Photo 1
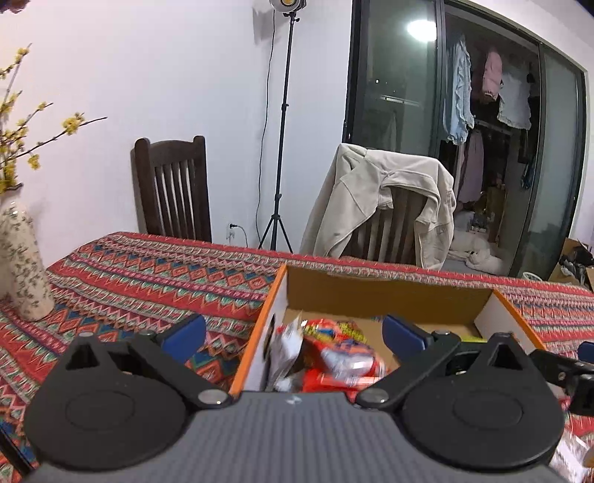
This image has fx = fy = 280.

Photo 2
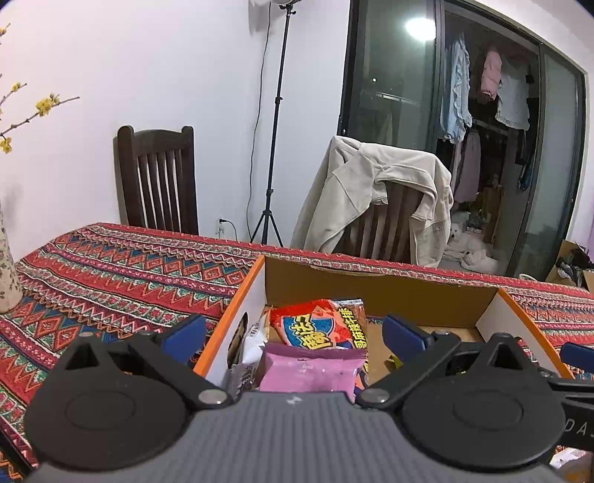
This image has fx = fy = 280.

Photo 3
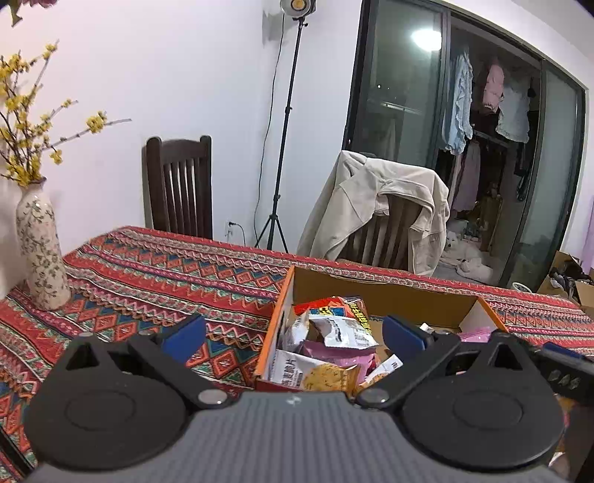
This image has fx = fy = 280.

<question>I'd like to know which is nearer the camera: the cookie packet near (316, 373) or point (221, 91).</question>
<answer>the cookie packet near (316, 373)</answer>
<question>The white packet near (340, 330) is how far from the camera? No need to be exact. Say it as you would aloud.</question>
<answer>twenty-seven centimetres</answer>
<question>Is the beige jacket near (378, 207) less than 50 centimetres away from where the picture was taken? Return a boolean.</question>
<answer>false</answer>
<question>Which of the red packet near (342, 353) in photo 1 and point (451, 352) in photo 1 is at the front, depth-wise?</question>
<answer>point (451, 352) in photo 1</answer>
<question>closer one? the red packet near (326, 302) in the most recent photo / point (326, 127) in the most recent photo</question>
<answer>the red packet near (326, 302) in the most recent photo</answer>
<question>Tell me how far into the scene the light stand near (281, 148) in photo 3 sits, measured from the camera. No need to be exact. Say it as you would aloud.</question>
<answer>one hundred sixty-four centimetres</answer>
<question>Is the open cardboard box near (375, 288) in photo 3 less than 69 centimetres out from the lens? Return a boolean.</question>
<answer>true</answer>
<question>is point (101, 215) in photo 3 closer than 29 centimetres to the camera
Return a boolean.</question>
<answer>false</answer>
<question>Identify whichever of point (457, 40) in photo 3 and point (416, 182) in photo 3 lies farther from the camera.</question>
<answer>point (457, 40) in photo 3</answer>
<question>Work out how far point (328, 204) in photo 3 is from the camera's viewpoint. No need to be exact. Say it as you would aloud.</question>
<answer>one hundred ten centimetres</answer>
